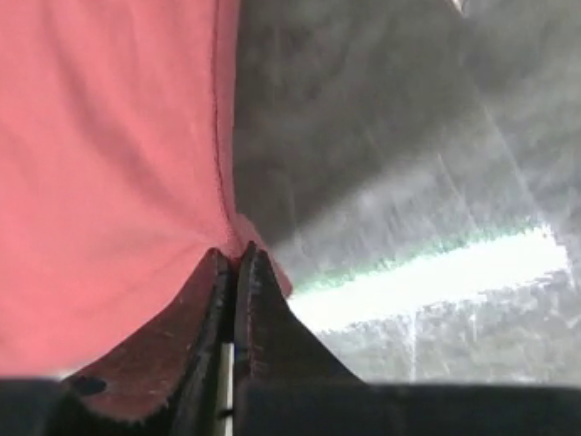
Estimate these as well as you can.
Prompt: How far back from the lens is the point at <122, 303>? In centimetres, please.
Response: About 32.5 cm.

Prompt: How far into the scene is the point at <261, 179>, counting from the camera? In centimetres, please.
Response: About 27.6 cm.

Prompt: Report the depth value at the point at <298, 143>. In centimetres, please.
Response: About 26.3 cm.

